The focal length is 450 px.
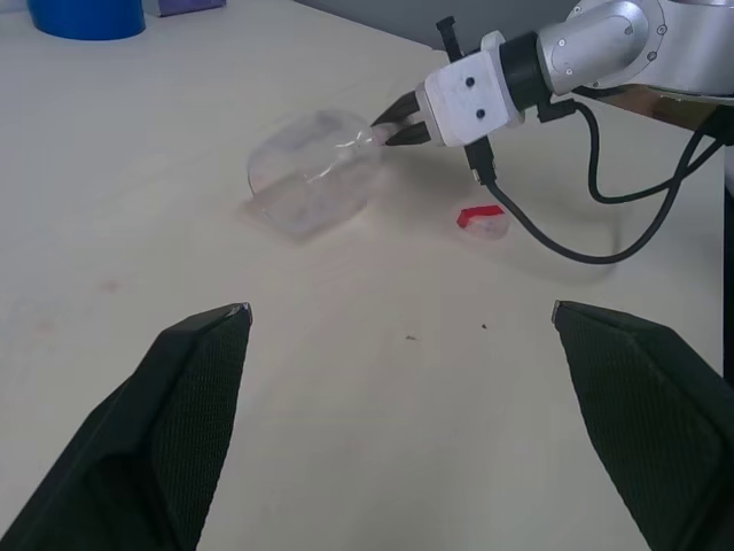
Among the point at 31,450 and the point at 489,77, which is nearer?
the point at 31,450

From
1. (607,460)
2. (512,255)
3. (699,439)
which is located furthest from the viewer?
(512,255)

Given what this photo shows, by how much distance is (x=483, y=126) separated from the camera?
0.280 m

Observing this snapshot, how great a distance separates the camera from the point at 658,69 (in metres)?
0.257

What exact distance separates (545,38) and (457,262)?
14.8cm

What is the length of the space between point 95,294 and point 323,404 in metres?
0.142

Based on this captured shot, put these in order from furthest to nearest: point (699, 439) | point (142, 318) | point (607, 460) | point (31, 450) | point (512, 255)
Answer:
1. point (512, 255)
2. point (142, 318)
3. point (31, 450)
4. point (607, 460)
5. point (699, 439)

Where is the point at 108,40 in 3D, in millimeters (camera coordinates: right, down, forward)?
(-302, -275, 520)

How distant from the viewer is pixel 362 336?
25.0 centimetres

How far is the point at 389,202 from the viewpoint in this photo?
34.7 cm

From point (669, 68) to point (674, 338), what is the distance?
252mm

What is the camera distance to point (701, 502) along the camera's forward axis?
0.198 ft

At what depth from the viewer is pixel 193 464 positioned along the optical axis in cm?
7.0

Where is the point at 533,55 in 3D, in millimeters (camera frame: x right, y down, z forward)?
(101, -135, 272)

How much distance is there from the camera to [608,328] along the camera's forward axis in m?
0.081

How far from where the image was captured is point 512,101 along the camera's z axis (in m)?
0.277

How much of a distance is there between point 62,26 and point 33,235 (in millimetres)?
370

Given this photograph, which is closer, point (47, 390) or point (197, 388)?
point (197, 388)

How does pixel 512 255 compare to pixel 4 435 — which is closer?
pixel 4 435

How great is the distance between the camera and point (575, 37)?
0.264 metres

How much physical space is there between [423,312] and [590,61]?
0.178m

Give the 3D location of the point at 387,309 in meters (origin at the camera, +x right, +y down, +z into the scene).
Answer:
(0.011, 0.019, 0.269)

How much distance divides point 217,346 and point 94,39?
59.1 centimetres
